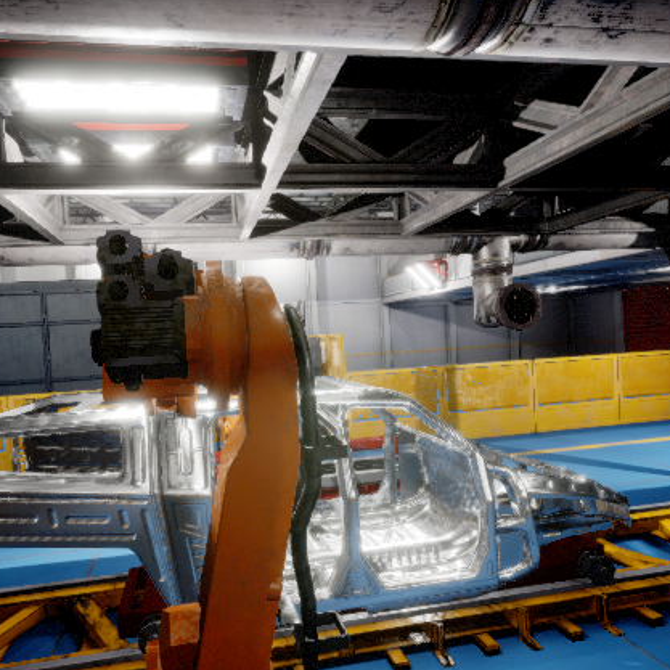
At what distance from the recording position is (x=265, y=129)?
404 centimetres

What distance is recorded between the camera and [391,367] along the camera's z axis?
29455mm

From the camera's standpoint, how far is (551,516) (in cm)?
413

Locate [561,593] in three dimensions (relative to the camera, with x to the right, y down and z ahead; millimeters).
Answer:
(1662, 1932, 3963)

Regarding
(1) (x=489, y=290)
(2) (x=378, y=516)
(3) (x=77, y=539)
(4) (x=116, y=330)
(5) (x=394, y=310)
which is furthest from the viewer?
(5) (x=394, y=310)

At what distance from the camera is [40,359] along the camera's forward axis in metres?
16.0

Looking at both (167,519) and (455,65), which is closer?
(167,519)

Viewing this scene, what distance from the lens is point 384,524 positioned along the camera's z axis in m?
5.06

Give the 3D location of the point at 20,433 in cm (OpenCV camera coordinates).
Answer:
(-184, 57, 281)

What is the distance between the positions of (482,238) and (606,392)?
6452 mm

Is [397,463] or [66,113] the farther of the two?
[397,463]

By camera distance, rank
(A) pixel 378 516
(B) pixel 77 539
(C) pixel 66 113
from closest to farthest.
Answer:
(B) pixel 77 539 → (C) pixel 66 113 → (A) pixel 378 516

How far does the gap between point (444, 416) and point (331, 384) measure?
267 inches

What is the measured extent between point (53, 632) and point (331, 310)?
25329mm

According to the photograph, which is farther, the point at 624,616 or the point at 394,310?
the point at 394,310

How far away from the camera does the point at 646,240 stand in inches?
303

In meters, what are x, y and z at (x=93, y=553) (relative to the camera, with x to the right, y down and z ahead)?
(-2.64, 2.39, 5.29)

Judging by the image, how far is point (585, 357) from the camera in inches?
448

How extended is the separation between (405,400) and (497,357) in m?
29.4

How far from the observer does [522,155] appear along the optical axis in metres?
4.23

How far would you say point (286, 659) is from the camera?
3.37m

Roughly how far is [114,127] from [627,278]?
2364 cm

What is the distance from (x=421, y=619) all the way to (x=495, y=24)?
3515 millimetres
